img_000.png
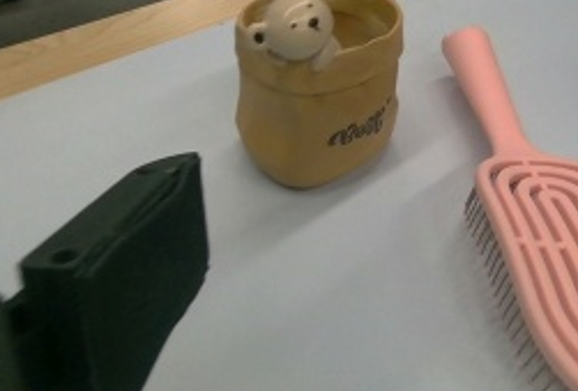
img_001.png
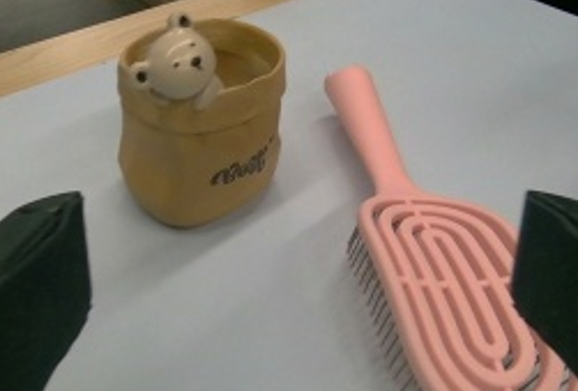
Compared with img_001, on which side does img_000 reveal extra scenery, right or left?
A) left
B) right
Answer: A)
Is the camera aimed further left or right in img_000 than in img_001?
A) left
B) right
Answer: A)
